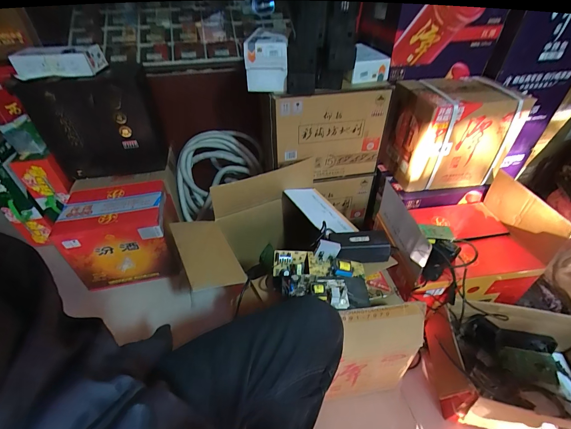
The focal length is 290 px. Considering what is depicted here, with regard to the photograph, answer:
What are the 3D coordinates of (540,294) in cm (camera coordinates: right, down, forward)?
(88.7, 27.7, 101.1)

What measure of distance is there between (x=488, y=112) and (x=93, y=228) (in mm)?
1227

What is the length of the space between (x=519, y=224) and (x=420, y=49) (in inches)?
23.84

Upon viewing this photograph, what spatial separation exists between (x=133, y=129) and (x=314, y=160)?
0.64m

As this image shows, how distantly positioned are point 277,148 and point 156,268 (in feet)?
2.01

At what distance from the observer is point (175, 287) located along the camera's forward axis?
108.8cm

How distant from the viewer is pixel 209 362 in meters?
0.44

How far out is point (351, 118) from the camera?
36.27 inches

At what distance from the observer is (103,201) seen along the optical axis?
1007 millimetres

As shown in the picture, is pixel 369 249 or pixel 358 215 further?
pixel 358 215

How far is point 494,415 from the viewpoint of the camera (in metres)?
0.65

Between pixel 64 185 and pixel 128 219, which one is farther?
pixel 64 185

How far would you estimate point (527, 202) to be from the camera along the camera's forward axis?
32.14 inches

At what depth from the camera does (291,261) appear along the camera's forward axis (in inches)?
28.76

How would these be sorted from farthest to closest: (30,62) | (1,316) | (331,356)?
(30,62) > (331,356) > (1,316)

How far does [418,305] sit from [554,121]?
1145mm

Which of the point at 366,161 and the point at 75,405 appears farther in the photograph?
the point at 366,161

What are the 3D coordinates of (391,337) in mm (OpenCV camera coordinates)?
(219, 254, 602)

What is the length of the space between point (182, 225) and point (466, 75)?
1.04 metres

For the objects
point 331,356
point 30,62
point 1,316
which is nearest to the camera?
point 1,316

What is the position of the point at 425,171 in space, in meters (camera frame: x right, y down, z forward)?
(0.442, -0.137, 0.921)

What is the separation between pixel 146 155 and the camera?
43.03 inches

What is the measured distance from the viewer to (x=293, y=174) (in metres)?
0.99
